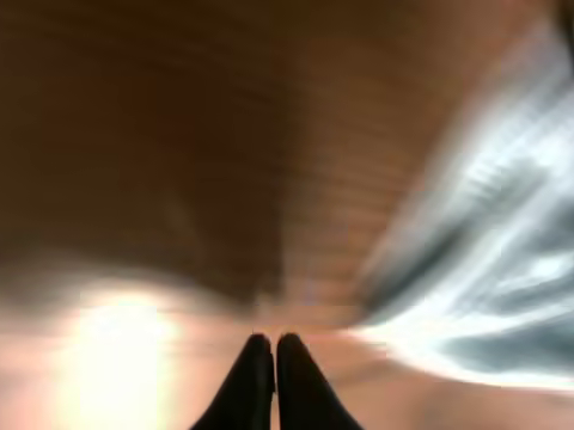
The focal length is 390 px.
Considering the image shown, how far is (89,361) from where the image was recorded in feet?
0.30

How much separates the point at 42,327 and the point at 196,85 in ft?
0.21

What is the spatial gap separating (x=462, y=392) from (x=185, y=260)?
0.14 m

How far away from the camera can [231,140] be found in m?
0.08

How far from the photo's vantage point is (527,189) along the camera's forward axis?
120mm

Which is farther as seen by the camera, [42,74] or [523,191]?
[523,191]

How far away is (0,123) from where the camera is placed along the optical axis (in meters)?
0.06

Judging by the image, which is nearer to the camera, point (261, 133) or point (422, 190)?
point (261, 133)

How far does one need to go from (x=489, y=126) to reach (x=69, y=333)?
0.385 feet

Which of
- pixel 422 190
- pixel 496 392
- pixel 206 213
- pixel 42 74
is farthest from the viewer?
pixel 496 392

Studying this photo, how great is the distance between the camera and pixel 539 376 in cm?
17.6

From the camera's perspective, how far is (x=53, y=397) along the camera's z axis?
0.307 feet

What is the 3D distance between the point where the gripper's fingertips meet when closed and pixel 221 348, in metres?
0.02

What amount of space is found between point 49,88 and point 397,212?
0.09 metres

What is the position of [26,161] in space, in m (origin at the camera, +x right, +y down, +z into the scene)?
(-0.047, -0.010, 0.068)

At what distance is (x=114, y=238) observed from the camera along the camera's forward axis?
0.08m

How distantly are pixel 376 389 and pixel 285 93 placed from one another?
0.381 feet

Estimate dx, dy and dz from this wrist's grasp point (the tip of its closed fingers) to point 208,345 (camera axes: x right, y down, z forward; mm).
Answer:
(-17, 2, 10)

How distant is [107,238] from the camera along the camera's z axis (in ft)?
0.26

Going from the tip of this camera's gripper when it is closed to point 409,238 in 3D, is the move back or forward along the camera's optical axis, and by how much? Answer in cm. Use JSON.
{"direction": "forward", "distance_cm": 1.9}

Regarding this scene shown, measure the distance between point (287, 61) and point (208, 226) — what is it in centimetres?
3.9

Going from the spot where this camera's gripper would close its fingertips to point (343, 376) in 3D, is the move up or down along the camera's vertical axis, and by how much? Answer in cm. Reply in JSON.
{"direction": "down", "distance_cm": 2.2}

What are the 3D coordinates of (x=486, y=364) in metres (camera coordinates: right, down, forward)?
(0.079, 0.060, 0.157)

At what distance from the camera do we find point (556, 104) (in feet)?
0.36

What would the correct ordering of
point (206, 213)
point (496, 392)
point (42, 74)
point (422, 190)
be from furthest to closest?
point (496, 392) > point (422, 190) > point (206, 213) > point (42, 74)

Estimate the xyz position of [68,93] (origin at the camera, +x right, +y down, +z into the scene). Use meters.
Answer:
(-0.038, -0.021, 0.066)

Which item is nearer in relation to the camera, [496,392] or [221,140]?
[221,140]
